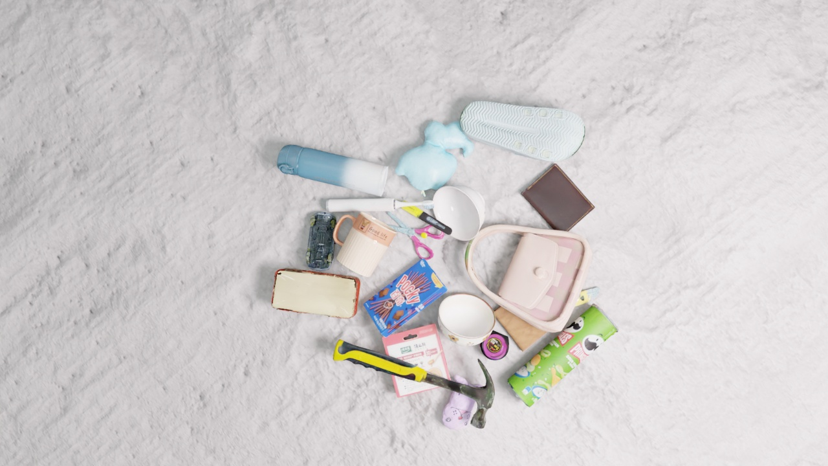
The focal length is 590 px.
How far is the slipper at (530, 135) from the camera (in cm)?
118.1
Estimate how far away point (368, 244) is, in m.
1.145
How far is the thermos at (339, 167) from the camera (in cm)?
119.9
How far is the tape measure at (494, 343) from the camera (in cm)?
119.1
